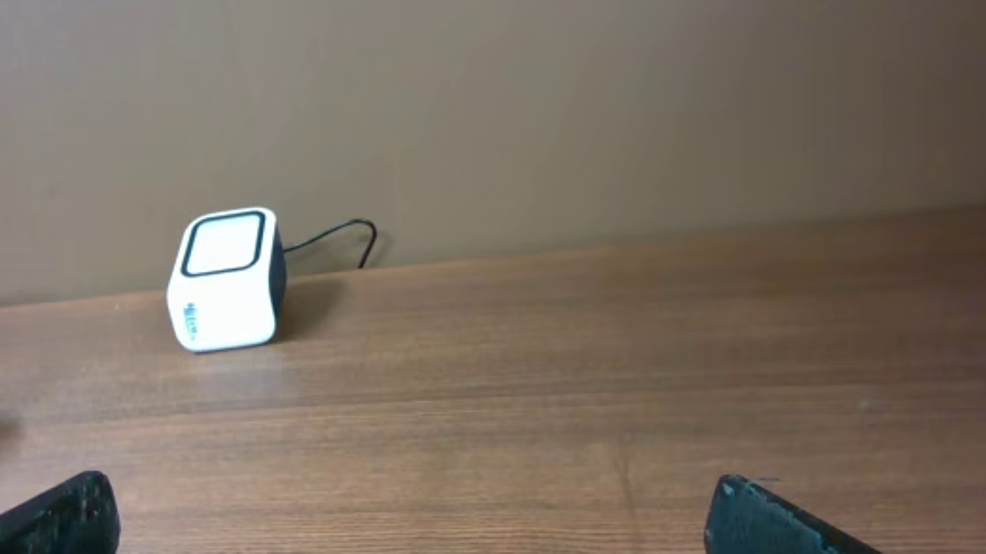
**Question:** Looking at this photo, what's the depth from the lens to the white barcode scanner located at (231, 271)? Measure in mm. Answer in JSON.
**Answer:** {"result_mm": 523}

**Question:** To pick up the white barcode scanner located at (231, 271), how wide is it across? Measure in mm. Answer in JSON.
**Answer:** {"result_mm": 98}

